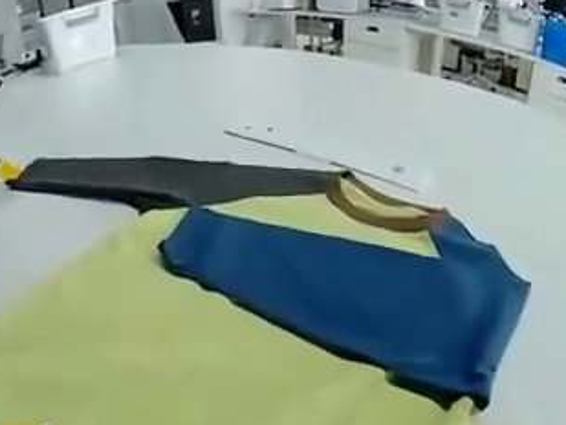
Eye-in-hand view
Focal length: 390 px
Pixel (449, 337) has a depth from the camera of 24.7 centimeters.
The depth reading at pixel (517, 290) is 28.6 centimeters.
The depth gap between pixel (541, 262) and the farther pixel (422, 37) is 193.9 centimeters.
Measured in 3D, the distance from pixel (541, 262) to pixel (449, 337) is 16.7 centimeters.
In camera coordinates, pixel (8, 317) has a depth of 26.0 centimeters.
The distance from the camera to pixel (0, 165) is 41.6 centimeters.
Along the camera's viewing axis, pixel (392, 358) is 23.6 centimeters out.
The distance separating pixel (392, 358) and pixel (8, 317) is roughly 31.0 centimeters.
